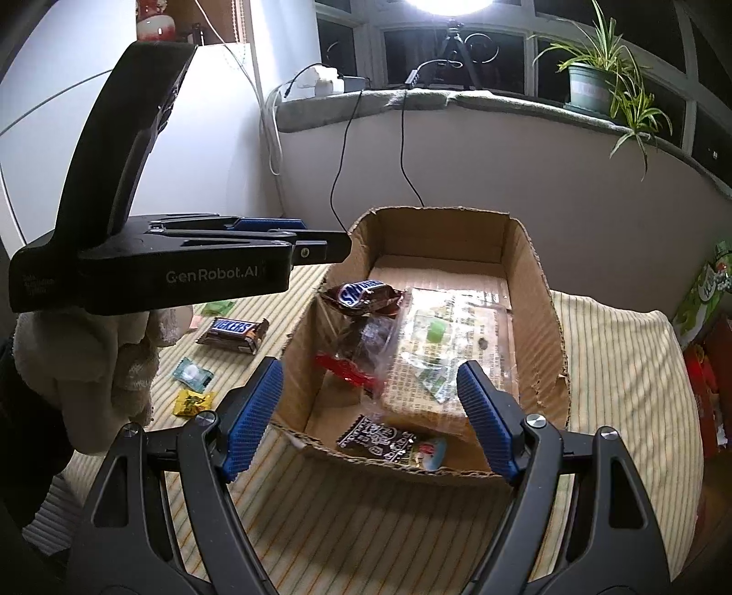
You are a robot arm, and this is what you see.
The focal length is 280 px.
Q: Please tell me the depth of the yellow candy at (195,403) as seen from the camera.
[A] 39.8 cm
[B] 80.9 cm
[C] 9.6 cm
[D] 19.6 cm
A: D
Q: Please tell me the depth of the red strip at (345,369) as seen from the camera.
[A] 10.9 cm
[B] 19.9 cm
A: B
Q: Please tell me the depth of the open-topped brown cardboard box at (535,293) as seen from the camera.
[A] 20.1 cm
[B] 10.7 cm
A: A
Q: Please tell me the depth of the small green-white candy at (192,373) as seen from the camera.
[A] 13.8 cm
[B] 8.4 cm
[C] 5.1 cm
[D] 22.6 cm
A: D
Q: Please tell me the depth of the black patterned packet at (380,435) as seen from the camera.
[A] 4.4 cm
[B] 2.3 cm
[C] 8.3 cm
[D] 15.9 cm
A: D
